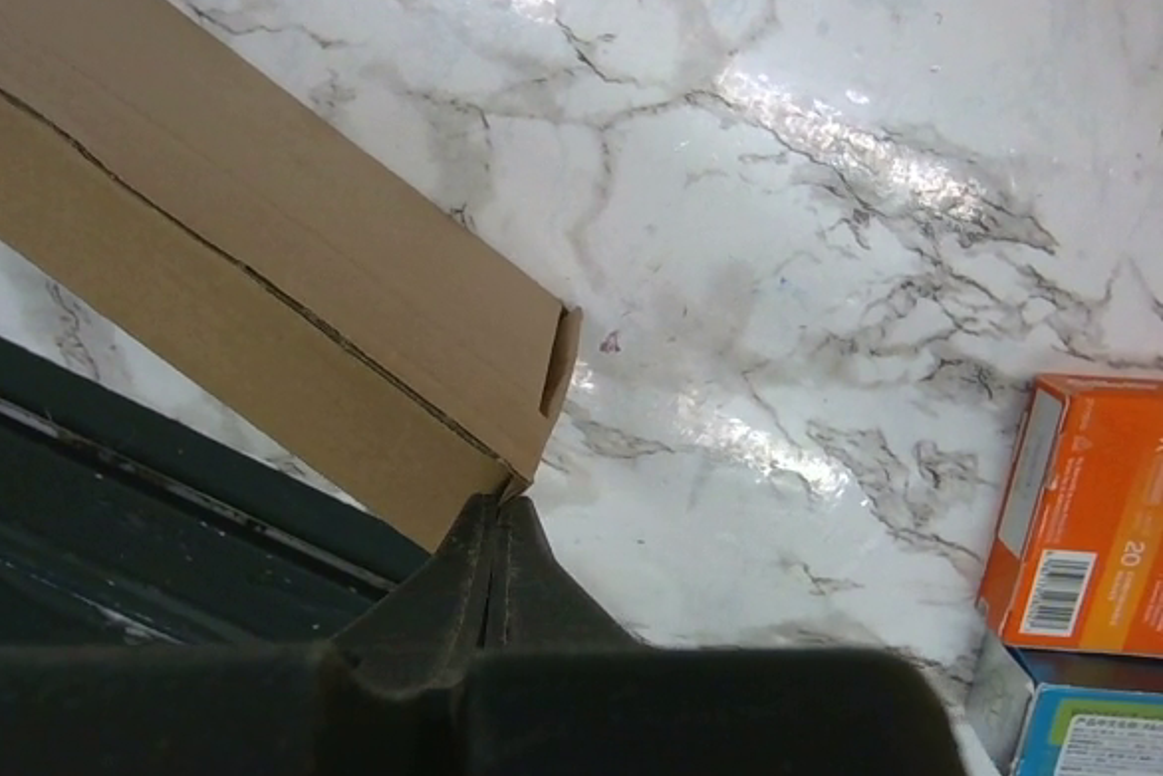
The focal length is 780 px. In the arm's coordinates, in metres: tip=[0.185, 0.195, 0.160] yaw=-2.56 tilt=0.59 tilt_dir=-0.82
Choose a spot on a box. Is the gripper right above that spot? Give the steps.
Box: pixel (1072, 580)
Where the gripper would land: (509, 492)
Offset right in the image ≈ 0.185 m
Offset up in the image ≈ -0.079 m
Image right, in the arm's axes = (cos(yaw), sin(yaw)) = (cos(-2.56), sin(-2.56)) = (-0.836, -0.549)
Image up, in the arm's axes = (-sin(yaw), cos(yaw)) = (0.549, -0.836)
Move = offset right * image right + offset up * image up = 0.185 * (-0.836, -0.549) + (-0.079) * (0.549, -0.836) = (-0.198, -0.036) m
Target = tip + move = (0.185, 0.195) + (-0.198, -0.036) = (-0.013, 0.159) m
Distance to move = sqrt((-0.198)^2 + (-0.036)^2) = 0.201 m
Lined up (within 0.02 m)? 0.201 >= 0.02, so no
